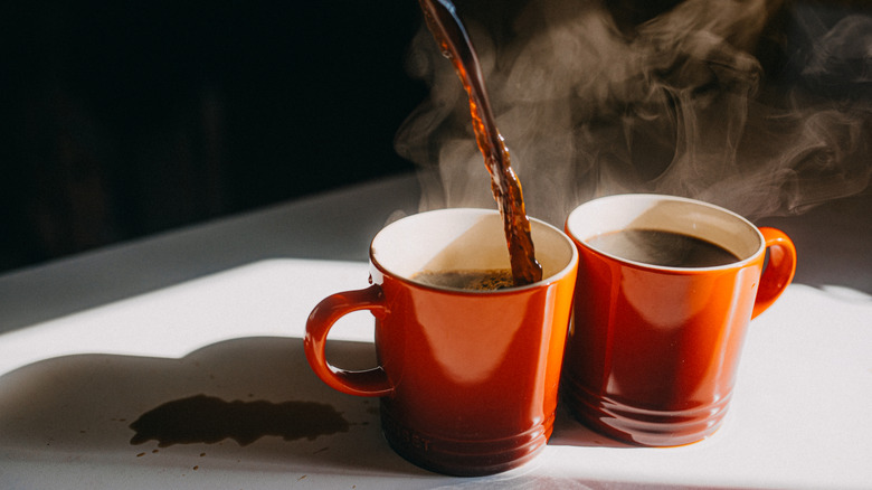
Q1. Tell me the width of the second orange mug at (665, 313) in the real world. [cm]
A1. 8.0

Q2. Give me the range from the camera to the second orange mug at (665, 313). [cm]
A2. 38.9

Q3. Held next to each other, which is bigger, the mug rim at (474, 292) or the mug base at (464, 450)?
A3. mug rim

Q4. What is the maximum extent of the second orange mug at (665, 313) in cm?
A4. 11.4

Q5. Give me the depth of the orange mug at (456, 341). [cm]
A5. 37.1

